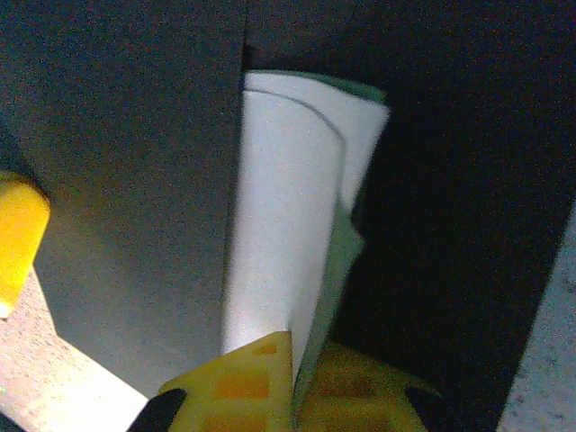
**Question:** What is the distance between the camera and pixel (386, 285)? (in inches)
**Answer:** 2.8 inches

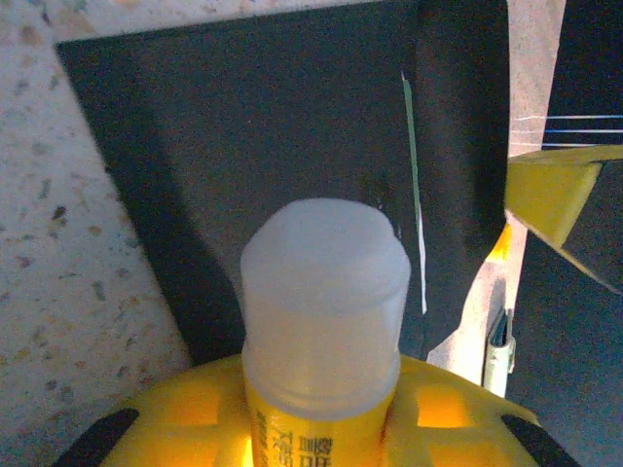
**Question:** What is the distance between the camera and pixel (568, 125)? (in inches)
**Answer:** 20.1 inches

